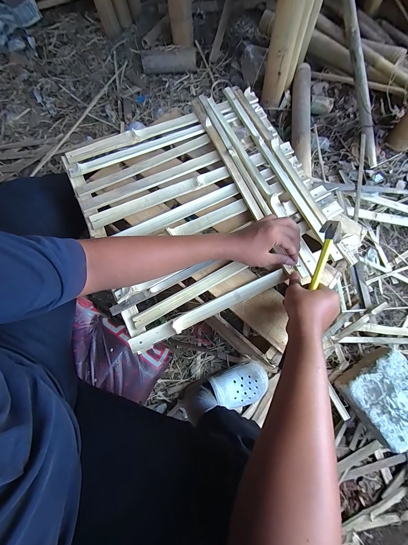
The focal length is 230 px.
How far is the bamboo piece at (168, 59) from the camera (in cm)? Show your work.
Edge pixels: (141, 62), (196, 59)
Physical size ≈ 26.4 cm
Size in pixels = √((196 - 141)² + (62 - 59)²) = 55 px
Distance from the camera = focal length · physical size / size in pixels = 230 · 26.4 / 55 = 110.4 cm
